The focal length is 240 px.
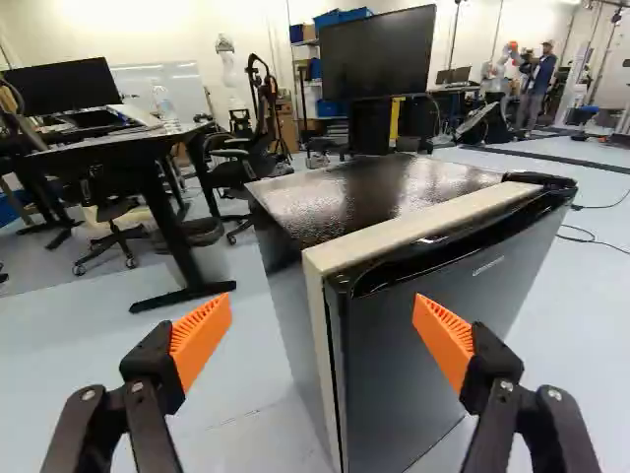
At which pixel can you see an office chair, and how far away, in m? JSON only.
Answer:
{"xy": [241, 168], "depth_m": 1.636}

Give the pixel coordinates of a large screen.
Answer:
(376, 54)

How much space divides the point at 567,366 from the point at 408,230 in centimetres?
107.7

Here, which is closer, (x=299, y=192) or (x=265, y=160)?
(x=299, y=192)

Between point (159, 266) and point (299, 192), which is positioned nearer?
point (299, 192)

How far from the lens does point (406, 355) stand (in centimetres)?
32.1

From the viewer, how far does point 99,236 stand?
2076 mm

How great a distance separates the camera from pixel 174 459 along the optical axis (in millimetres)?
77

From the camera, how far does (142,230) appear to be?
1923 mm

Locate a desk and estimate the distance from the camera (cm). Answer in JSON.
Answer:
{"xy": [109, 143], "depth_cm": 84.7}

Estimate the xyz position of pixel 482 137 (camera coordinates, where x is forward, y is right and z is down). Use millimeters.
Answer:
(4512, 3078, -2090)

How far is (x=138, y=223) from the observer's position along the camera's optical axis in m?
1.954

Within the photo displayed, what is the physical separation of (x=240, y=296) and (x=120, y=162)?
2.637 feet

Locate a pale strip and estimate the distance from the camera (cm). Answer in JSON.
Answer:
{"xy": [413, 230], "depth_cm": 29.0}

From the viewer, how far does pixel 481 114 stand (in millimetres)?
4295

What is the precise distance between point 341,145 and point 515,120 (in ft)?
12.559

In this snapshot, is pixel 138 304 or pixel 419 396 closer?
pixel 419 396

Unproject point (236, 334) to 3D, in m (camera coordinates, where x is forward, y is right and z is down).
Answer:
(1.096, -0.406, 0.415)

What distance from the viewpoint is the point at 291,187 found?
1.528ft

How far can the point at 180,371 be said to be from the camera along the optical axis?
11.9 cm

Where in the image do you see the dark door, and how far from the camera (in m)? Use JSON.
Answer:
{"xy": [394, 370], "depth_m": 0.323}

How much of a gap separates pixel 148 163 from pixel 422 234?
3.552 ft
